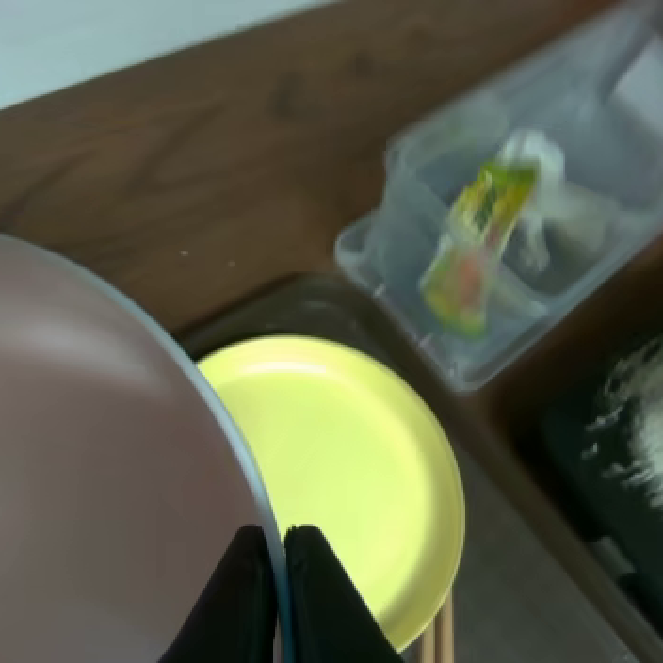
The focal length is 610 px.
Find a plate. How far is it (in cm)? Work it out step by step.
Position in the image: (343, 432)
Edge pixels: (289, 336), (431, 619)
Span in pixels = √((431 - 289)² + (619 - 336)²) = 317 px
Real span ≈ 17.9 cm
Distance = focal length · real span / span in pixels = 610 · 17.9 / 317 = 34.4 cm
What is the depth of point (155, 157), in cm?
44.5
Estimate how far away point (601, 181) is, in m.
0.493
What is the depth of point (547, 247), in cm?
43.2
